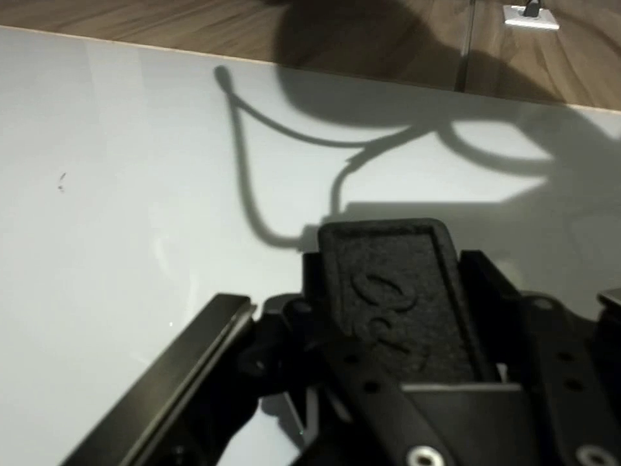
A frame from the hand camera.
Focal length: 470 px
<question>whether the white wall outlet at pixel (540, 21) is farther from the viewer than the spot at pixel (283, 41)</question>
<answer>Yep</answer>
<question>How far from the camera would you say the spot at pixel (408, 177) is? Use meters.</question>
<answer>~0.347 m</answer>
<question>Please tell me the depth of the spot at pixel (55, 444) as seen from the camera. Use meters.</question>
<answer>~0.175 m</answer>
